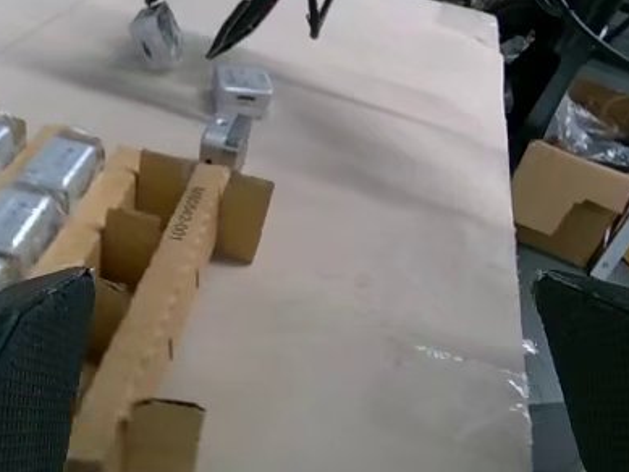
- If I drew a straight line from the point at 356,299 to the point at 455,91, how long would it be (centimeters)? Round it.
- ~31 cm.
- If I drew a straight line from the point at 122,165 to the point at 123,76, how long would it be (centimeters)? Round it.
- ~18 cm.
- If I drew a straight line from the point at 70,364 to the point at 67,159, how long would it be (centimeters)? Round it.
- ~22 cm.
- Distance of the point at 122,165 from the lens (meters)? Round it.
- ~0.31 m.
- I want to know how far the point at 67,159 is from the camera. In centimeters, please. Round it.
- ~29 cm.
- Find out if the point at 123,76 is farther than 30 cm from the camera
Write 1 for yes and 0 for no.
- 1
